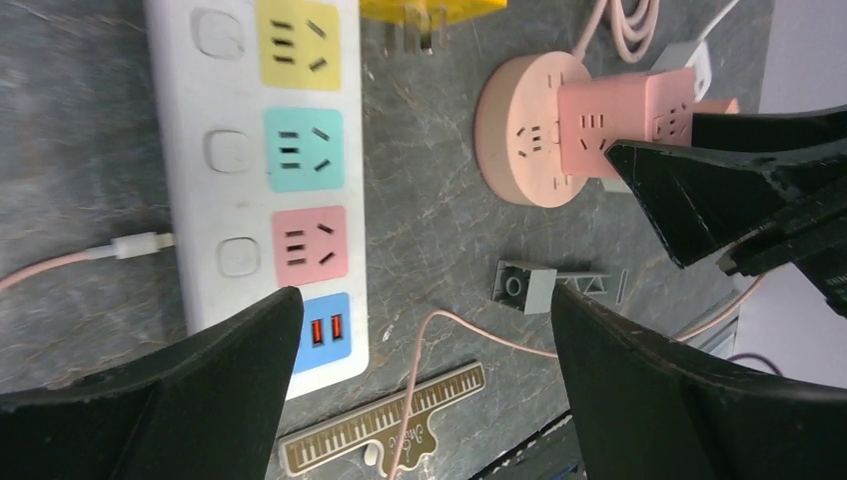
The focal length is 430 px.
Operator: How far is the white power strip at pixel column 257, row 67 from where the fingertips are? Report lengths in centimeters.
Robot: approx. 10.8 cm
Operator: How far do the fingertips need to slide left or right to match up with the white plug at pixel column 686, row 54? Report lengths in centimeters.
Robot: right: 23.2 cm
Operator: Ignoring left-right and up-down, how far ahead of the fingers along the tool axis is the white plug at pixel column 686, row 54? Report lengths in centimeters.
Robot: approx. 28.8 cm
